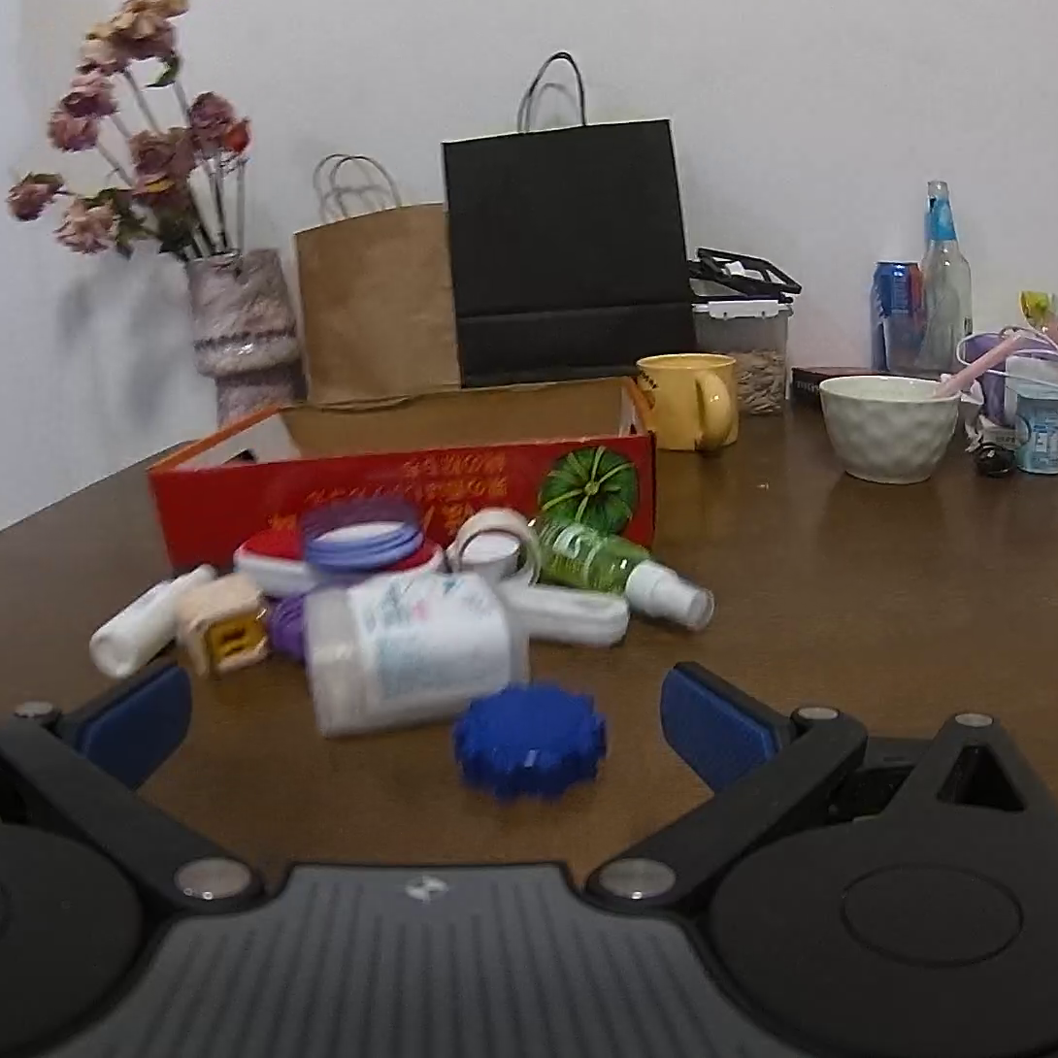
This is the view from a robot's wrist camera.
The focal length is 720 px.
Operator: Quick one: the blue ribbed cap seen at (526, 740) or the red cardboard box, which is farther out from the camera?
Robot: The red cardboard box.
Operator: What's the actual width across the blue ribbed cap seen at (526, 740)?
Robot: 2.1 in.
